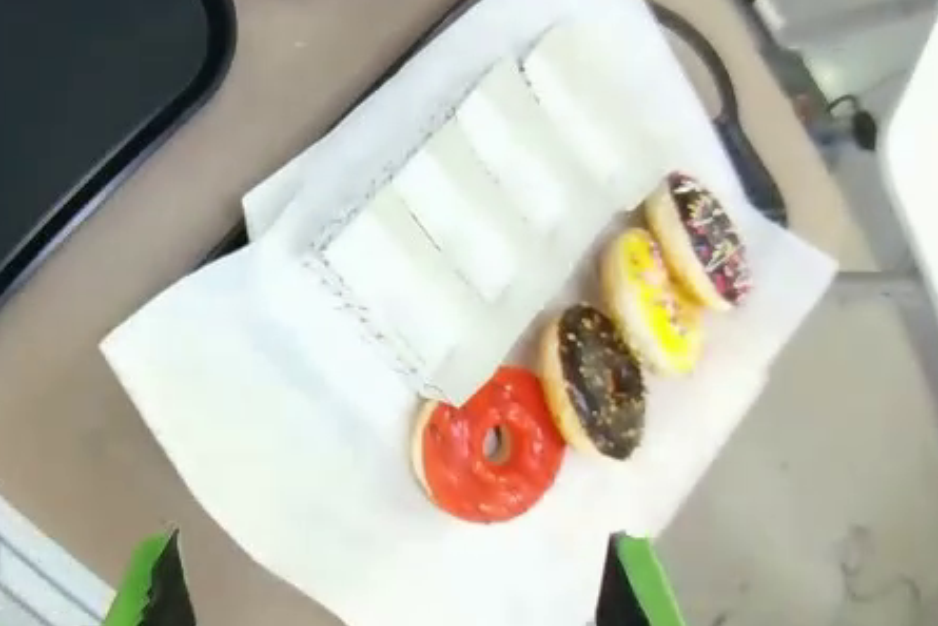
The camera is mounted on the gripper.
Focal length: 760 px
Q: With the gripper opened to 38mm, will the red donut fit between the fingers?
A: No
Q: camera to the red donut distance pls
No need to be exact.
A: Around 420mm
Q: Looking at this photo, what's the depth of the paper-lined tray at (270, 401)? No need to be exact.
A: Around 387mm
